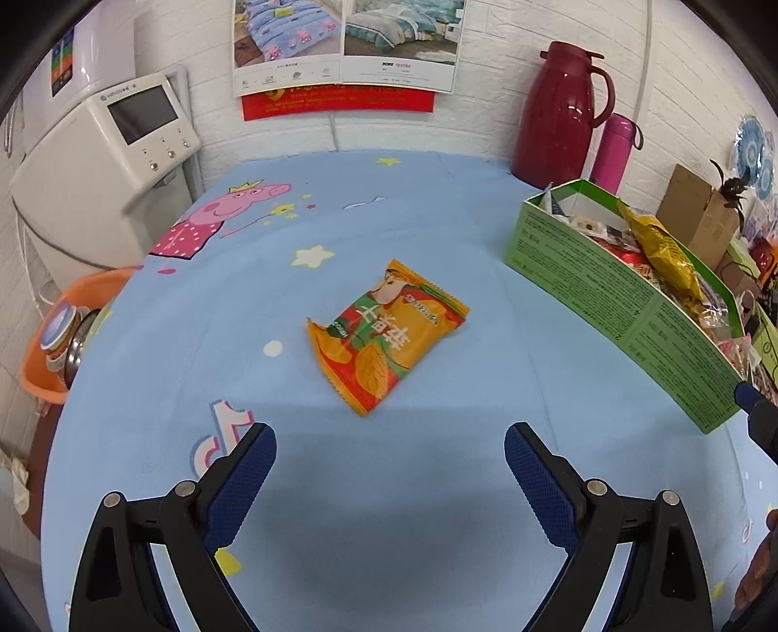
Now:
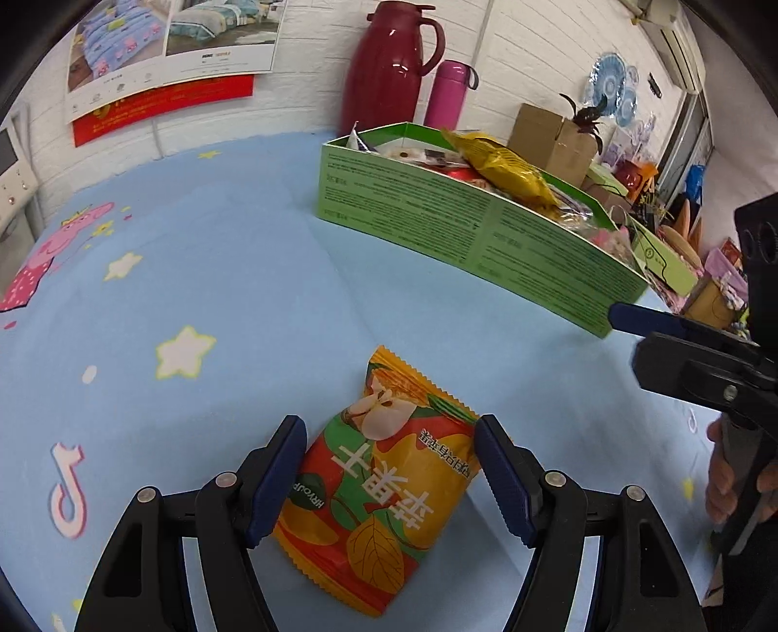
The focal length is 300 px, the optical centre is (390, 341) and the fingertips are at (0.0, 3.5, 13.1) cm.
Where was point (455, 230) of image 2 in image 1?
[620, 310]
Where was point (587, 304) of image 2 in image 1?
[702, 400]
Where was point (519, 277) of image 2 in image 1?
[658, 364]
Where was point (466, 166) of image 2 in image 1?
[638, 251]
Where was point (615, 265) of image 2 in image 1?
[732, 374]
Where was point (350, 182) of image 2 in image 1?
[542, 243]
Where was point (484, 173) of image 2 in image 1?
[651, 261]
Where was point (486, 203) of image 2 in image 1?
[650, 296]
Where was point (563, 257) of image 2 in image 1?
[696, 357]
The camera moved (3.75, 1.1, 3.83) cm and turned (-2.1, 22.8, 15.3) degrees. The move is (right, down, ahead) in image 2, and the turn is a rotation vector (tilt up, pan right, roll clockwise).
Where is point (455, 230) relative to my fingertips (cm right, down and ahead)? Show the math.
Match in image 1: (620, 310)
Lens distortion: too large to triangulate
Depth by eye ≈ 20.2 cm
Right of the camera ≈ 4.7 cm
Down from the camera ≈ -8.1 cm
Offset = (right, down, depth) - fingertips = (4.7, -8.1, 20.2) - (0.0, 3.5, 13.1) = (4.7, -11.6, 7.1) cm
Would the fingertips close on that exact spot? no
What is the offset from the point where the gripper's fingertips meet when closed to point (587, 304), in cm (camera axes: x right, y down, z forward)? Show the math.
Match in image 1: (702, 400)
Lens distortion: too large to triangulate
Depth by eye ≈ 20.3 cm
Right of the camera ≈ 15.9 cm
Down from the camera ≈ -3.1 cm
Offset = (right, down, depth) - fingertips = (15.9, -3.1, 20.3) - (0.0, 3.5, 13.1) = (15.9, -6.6, 7.2) cm
Would the fingertips close on that exact spot? no
